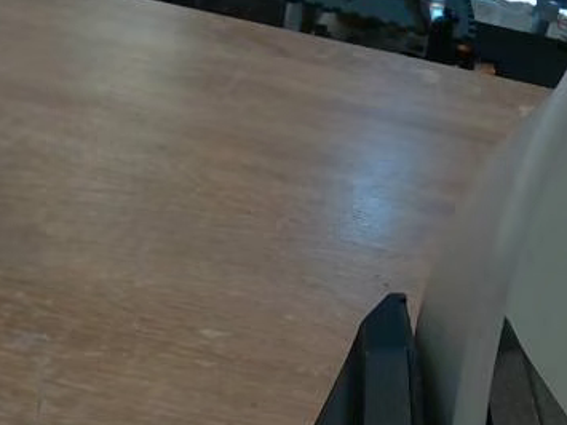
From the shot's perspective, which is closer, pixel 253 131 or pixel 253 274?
pixel 253 274

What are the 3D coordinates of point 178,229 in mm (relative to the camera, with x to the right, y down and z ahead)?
(-48, 8, 307)

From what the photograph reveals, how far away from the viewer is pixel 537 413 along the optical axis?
0.07 metres

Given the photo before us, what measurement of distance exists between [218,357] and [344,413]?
170mm

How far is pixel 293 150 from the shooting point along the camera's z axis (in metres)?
0.39

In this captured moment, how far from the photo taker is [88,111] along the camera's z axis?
0.40 metres

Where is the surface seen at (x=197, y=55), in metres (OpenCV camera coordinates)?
(-0.064, -0.119, 0.507)

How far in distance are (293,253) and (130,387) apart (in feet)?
0.34

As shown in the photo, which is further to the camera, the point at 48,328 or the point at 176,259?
the point at 176,259

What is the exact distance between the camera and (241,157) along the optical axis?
37.7cm

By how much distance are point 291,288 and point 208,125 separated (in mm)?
160

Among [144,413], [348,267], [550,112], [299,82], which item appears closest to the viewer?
[550,112]

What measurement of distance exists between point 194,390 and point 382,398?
0.16 metres

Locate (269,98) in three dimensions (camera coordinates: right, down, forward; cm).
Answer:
(-0.9, -7.9, 45.8)

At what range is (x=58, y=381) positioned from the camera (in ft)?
0.73

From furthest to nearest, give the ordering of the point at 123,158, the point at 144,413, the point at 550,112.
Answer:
the point at 123,158 > the point at 144,413 > the point at 550,112

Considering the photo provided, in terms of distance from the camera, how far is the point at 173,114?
0.41m

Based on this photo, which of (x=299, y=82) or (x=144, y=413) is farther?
(x=299, y=82)

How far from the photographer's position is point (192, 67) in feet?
1.60

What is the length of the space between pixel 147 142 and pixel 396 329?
31.0 centimetres

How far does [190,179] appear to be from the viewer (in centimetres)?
34.8

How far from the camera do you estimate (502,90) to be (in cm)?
55.1

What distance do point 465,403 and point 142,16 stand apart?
55.1 centimetres
